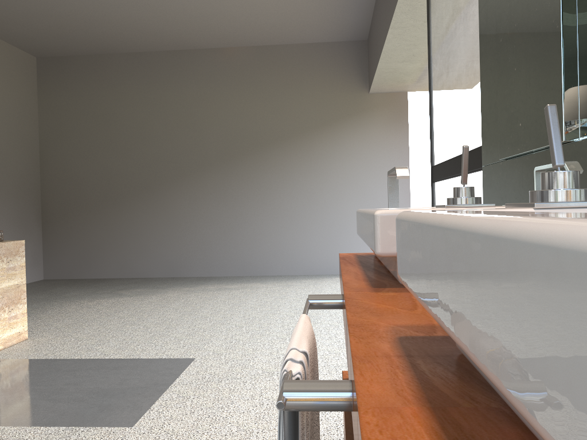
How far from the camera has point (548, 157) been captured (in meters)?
1.13

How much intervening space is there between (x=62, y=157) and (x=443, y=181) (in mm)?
5100

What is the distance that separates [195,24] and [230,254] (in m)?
2.84

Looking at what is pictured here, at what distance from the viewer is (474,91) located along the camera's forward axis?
3.64 meters

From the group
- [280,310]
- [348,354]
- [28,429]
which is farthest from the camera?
[280,310]

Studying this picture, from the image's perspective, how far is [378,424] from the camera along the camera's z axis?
36 centimetres

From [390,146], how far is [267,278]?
90.3 inches

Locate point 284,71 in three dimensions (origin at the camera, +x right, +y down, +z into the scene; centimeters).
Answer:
(-12, -186, 659)

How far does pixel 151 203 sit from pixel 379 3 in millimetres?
3785

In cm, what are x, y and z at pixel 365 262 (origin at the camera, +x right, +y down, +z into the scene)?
(20, 13, 143)

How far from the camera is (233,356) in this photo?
301cm

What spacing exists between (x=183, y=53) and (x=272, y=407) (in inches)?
218

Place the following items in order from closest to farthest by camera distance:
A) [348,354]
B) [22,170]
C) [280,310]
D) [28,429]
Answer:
[348,354], [28,429], [280,310], [22,170]

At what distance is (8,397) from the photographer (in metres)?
2.43

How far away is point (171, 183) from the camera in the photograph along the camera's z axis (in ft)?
22.1

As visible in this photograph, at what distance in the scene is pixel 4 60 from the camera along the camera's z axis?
20.3 feet

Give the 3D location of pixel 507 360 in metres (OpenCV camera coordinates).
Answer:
(0.09, 0.06, 0.22)

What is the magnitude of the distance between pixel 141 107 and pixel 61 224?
192 cm

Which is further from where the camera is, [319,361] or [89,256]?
[89,256]

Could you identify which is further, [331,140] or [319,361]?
[331,140]

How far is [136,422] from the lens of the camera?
209 cm

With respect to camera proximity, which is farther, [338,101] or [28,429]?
[338,101]

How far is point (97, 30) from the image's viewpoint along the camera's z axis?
19.4ft
